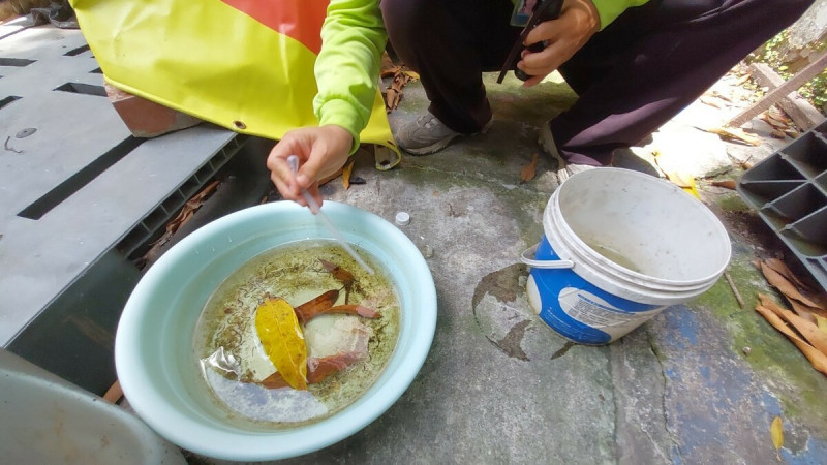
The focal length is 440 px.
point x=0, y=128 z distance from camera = 72cm
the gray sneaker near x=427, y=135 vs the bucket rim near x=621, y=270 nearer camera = the bucket rim
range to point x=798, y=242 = 66cm
